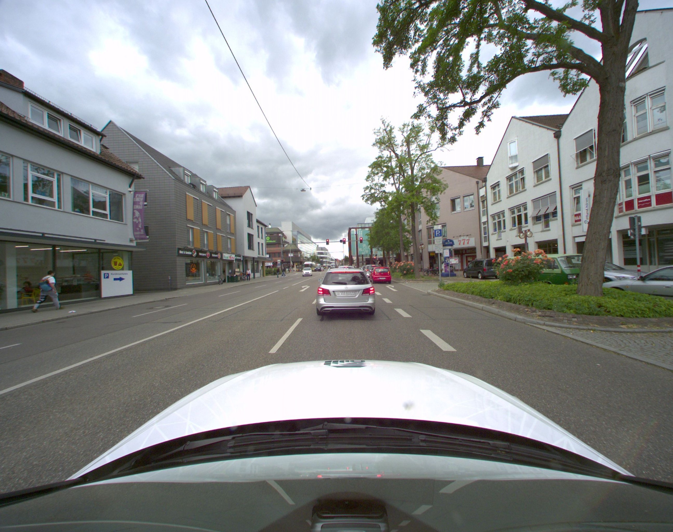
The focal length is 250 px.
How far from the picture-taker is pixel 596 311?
20.3ft

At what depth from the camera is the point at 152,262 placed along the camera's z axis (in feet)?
67.1

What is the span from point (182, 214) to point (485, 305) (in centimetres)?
2323

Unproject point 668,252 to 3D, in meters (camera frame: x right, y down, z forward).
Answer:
(20.65, -0.76, 15.86)

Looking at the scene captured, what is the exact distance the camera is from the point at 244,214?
115ft

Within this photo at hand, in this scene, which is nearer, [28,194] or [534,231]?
[28,194]

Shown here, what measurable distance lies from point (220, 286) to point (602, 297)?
81.7 ft

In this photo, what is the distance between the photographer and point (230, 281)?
30.3m

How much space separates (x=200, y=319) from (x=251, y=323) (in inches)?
73.0

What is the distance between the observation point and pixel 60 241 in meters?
11.3

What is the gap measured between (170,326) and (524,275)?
12250 millimetres

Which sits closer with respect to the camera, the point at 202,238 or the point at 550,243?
the point at 202,238

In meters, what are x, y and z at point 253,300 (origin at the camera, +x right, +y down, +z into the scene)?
(-4.09, 1.63, 11.67)

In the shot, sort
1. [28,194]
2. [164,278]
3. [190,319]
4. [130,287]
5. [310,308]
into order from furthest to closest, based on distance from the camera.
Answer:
[164,278], [130,287], [28,194], [310,308], [190,319]

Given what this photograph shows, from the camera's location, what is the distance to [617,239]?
16.3 metres

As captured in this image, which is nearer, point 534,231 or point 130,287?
point 130,287

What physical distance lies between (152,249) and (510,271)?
24303mm

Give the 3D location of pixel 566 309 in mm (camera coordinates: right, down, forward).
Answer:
(5725, 1138, 6409)

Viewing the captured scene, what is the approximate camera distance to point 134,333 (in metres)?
6.10

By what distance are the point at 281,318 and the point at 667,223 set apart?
2161 centimetres

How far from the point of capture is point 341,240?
45864 millimetres

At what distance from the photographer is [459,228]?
36.2 meters

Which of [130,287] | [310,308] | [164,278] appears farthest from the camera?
[164,278]
